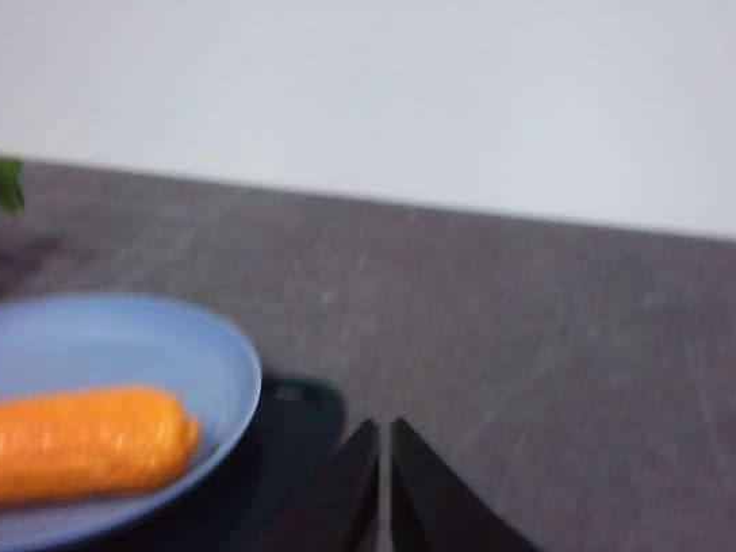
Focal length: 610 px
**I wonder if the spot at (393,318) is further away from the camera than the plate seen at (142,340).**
yes

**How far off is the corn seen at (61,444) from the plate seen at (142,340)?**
I get 13.5cm.

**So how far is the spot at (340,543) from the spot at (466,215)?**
Best guess: 66.9cm.

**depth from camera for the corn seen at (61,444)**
Its depth is about 26.1cm.

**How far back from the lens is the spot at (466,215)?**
Estimated at 72.4cm.

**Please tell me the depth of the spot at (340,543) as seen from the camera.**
Estimated at 7.5cm.

